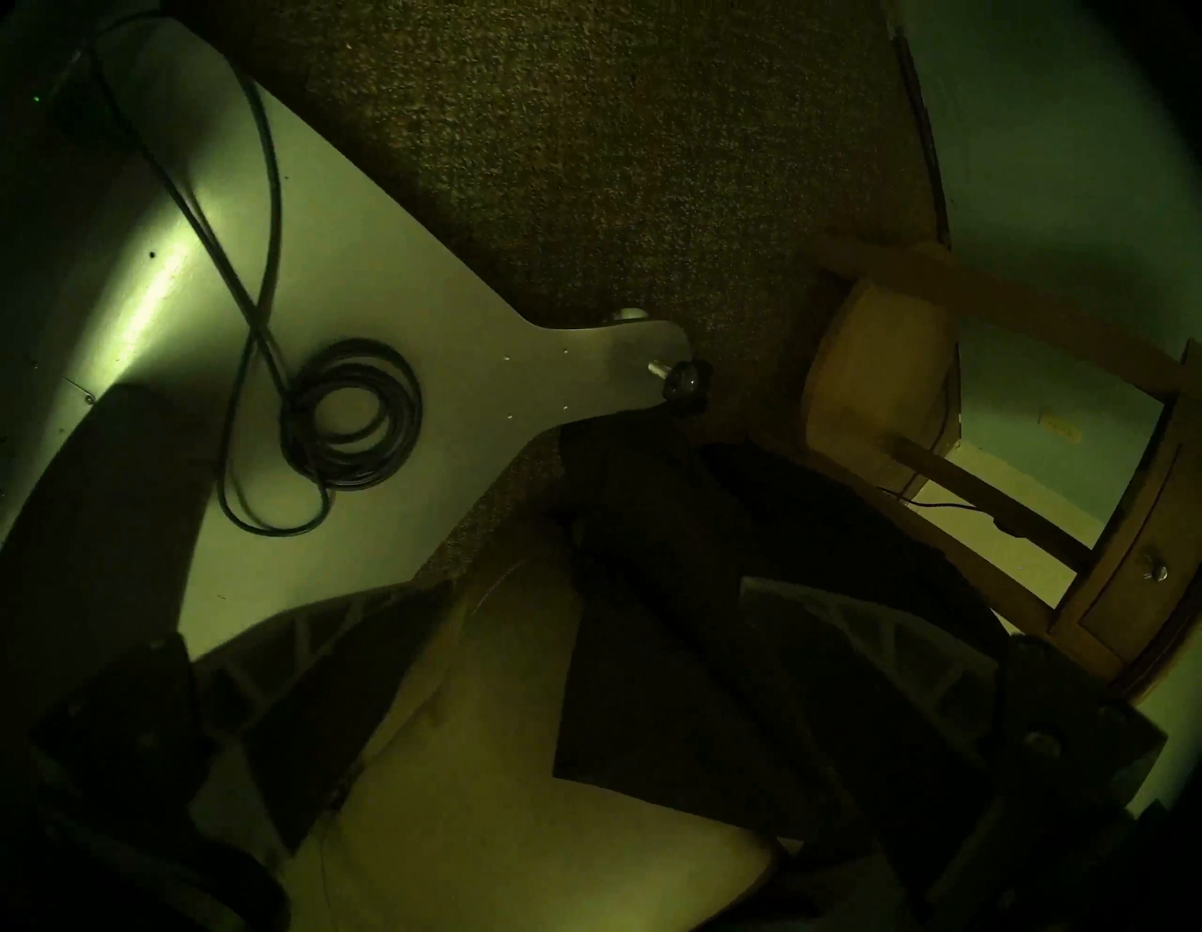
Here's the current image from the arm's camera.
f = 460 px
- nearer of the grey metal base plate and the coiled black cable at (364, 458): The grey metal base plate.
